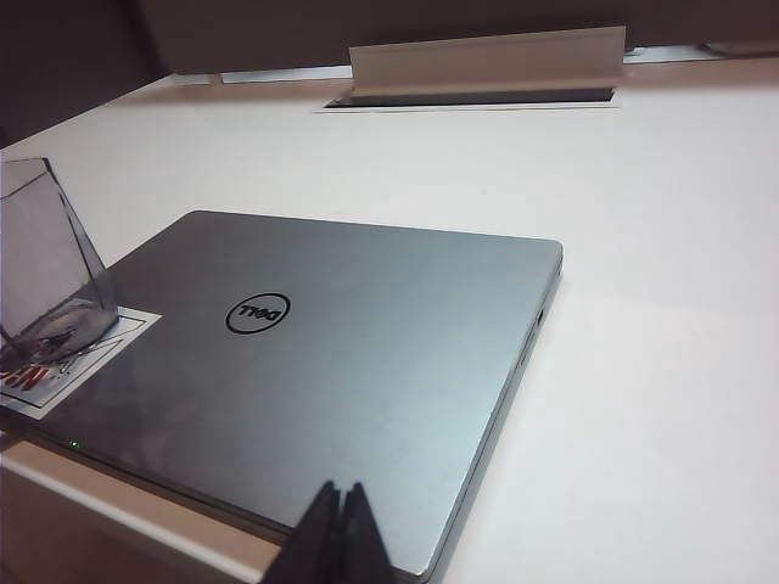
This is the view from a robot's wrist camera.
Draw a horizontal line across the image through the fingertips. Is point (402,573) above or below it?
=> below
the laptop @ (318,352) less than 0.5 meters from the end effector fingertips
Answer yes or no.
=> yes
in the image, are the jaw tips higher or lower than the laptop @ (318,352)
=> lower
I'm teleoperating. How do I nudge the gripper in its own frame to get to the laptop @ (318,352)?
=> left: 0.037 meters, then down: 0.101 meters, then forward: 0.172 meters
